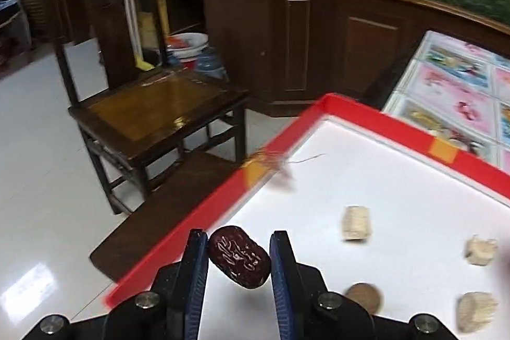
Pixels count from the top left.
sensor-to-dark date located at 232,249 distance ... 12.1 centimeters
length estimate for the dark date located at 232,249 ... 2.8 centimeters
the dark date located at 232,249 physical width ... 1.7 centimeters
